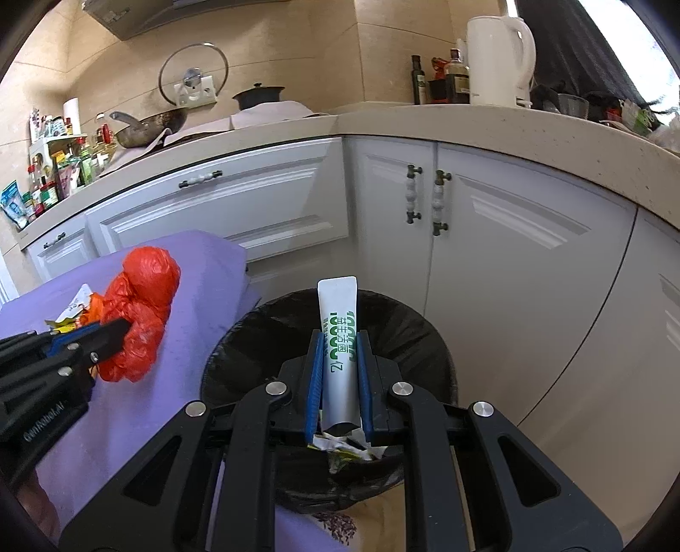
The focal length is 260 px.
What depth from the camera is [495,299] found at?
1.209 feet

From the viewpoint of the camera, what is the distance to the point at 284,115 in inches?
28.10

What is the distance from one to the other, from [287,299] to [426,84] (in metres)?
0.868

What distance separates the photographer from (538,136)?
0.631ft

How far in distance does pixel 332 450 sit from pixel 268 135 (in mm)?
695

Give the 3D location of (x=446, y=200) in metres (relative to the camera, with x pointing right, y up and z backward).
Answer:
(0.183, 0.128, -0.419)

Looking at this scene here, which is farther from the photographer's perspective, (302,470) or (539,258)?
(539,258)

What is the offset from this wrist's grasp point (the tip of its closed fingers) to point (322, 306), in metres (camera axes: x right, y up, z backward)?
(-0.011, 0.019, -0.006)

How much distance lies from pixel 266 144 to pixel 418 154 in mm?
404

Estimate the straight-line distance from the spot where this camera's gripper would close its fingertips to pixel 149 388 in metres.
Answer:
0.153

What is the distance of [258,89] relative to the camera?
0.733 metres

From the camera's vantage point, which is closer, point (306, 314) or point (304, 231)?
point (306, 314)

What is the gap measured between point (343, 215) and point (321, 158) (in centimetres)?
18.9

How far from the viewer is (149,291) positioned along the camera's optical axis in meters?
0.130

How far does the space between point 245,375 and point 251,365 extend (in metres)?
0.019

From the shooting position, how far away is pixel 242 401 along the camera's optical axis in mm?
69

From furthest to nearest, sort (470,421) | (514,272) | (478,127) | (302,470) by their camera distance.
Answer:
(514,272) → (478,127) → (302,470) → (470,421)

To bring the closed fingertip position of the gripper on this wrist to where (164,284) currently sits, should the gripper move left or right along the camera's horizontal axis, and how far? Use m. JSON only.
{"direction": "left", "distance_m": 0.112}

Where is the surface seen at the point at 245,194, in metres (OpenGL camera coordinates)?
(-0.252, 0.209, -0.638)

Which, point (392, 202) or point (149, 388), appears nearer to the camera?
point (149, 388)

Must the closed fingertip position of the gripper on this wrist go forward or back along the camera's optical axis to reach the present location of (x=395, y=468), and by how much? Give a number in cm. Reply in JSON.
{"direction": "forward", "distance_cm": 3.0}

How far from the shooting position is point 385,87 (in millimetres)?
714

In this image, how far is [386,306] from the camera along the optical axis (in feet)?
1.094

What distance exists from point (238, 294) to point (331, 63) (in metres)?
1.014

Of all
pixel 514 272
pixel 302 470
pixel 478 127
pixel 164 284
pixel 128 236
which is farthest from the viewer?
pixel 128 236

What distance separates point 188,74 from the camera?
71.2 cm

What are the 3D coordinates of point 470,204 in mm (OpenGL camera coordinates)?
(206, 110, -369)
